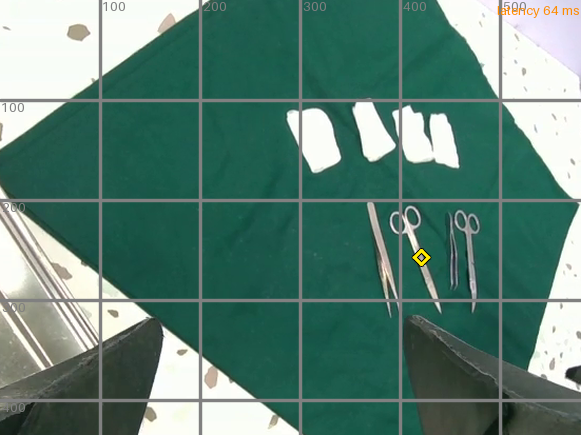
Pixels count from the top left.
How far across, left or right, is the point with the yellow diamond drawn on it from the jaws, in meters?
0.151 m to the right
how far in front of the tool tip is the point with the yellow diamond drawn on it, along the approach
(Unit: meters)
0.248 m
